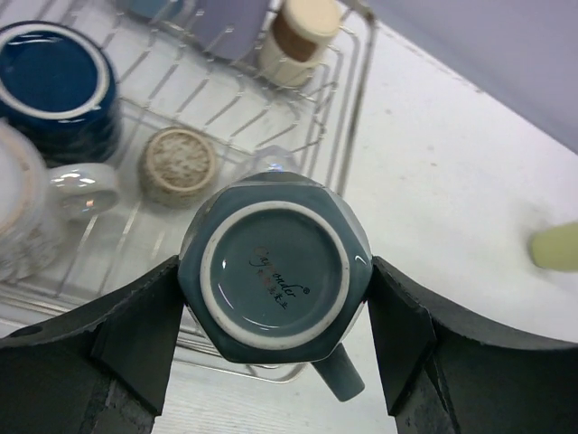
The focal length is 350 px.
How much deeper does the spot at column 264, row 66 sit in the image than the spot at column 64, row 108? I need it in cm.
approx. 17.0 cm
Give me the difference in range between the spot at column 178, row 364 and the spot at column 463, row 345, the first being farther. I need it in cm.
approx. 27.2 cm
Please report the distance between the lens and the spot at column 446, row 388. I need it in cm.
approx. 6.6 cm
is the spot at column 269, row 136 closer than 96 cm to the camera
yes
How far from the camera would you say the spot at column 151, row 331 is? I need it in cm.
approx. 10.9 cm
I'd like to know the distance between the spot at column 264, row 66 and the spot at column 64, row 108. I need it in cm.
approx. 23.3 cm
